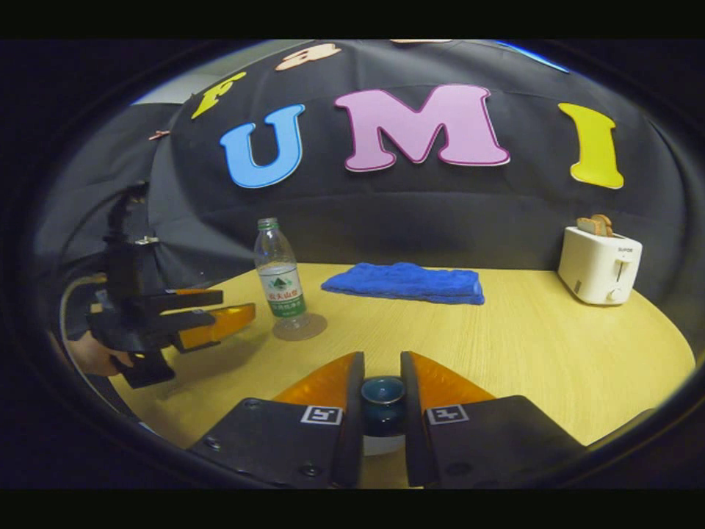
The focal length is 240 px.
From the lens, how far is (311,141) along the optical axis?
20.93 inches

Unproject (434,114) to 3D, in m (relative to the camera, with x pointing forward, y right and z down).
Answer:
(0.407, 0.171, -0.389)

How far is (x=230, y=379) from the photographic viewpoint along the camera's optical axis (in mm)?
267

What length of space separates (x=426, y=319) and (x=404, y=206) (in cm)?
30.9

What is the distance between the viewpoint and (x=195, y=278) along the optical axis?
2.327 ft

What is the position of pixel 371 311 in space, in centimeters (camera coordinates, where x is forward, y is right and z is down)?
(42.6, 3.4, 10.0)

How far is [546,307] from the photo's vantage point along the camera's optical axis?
0.321m

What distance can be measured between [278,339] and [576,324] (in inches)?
20.29

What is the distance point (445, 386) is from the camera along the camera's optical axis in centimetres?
8.8

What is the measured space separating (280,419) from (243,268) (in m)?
0.796

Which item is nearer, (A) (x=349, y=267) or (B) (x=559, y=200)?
(B) (x=559, y=200)

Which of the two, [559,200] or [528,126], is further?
[559,200]

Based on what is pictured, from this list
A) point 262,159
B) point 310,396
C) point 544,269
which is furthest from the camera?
point 262,159

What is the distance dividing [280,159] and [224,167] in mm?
244

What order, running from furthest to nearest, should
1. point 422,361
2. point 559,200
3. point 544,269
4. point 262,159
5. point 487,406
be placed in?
point 262,159 > point 544,269 > point 559,200 > point 422,361 > point 487,406

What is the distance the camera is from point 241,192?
0.661 metres

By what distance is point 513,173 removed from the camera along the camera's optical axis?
1.293 ft

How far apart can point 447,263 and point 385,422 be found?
0.536m

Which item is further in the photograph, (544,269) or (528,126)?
(544,269)

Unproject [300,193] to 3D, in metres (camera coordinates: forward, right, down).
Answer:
(0.605, -0.145, -0.218)

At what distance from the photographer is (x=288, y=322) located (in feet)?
1.249

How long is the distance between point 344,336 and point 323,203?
1.311 feet

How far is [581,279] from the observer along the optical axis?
0.295m
